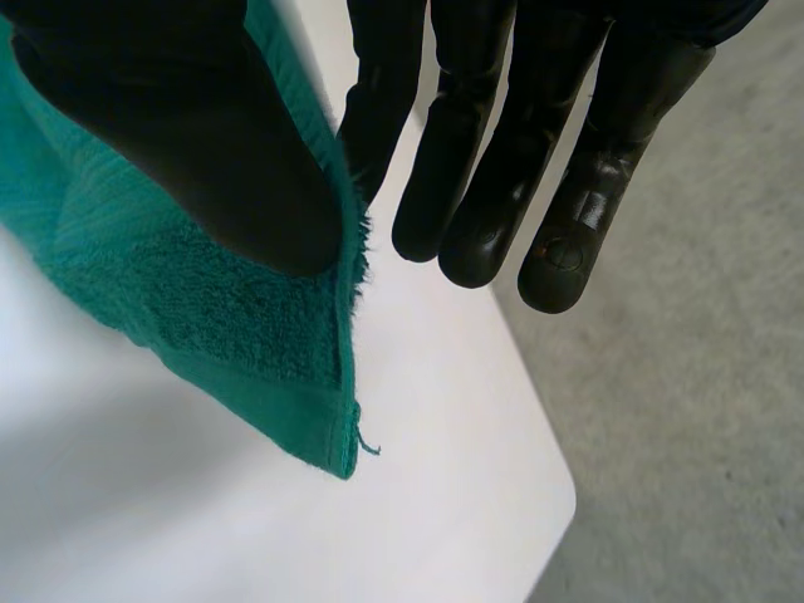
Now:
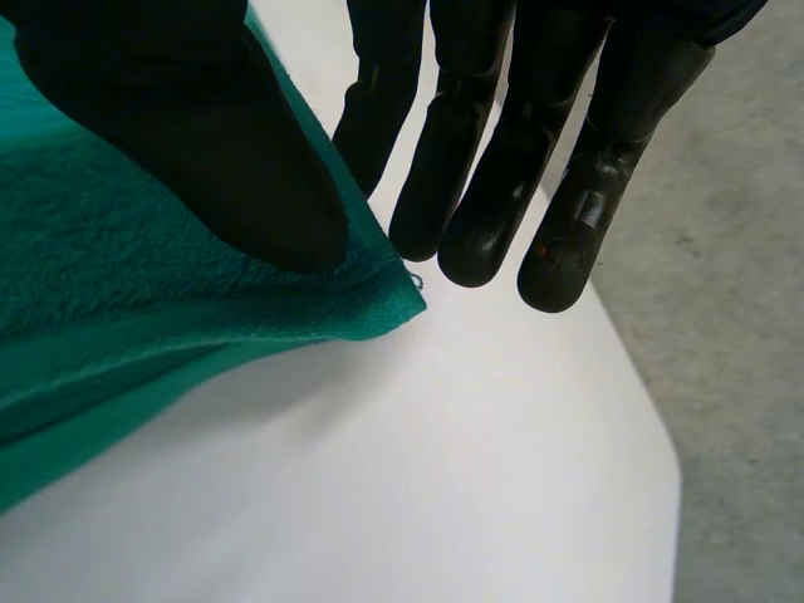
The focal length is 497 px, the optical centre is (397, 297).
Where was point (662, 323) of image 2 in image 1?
[569, 395]
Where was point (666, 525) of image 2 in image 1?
[545, 541]
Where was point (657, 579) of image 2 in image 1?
[522, 572]
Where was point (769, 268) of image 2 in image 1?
[638, 364]
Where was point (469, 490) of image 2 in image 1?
[377, 489]
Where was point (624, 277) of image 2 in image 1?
[545, 358]
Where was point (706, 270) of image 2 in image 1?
[598, 361]
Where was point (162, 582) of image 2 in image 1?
[224, 500]
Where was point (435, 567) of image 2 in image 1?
[347, 523]
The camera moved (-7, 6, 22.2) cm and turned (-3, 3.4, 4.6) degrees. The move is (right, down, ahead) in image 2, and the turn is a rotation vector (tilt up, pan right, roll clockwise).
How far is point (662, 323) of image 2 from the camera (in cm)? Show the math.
In image 1: (569, 395)
Lens distortion: small
Without the rotation = (569, 395) rotated by (3, -3.4, -4.6) degrees = (541, 354)
Disparity in x = 541 - 662 = -121 px
Pixels from centre = 541 - 397 = 144 px
Depth = (focal length * move right - pixels from centre * move ahead) / disparity = (497 * (-7) - 144 * 22.2) / (-121) = (-3479 - 3196.8) / (-121) = -6675.8 / (-121) = 55.2 cm
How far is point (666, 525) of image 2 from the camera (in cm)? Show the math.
In image 1: (545, 541)
Lens distortion: small
Without the rotation = (545, 541) rotated by (3, -3.4, -4.6) degrees = (528, 495)
Disparity in x = 528 - 666 = -138 px
Pixels from centre = 528 - 397 = 131 px
Depth = (focal length * move right - pixels from centre * move ahead) / disparity = (497 * (-7) - 131 * 22.2) / (-138) = (-3479 - 2908.2) / (-138) = -6387.2 / (-138) = 46.3 cm
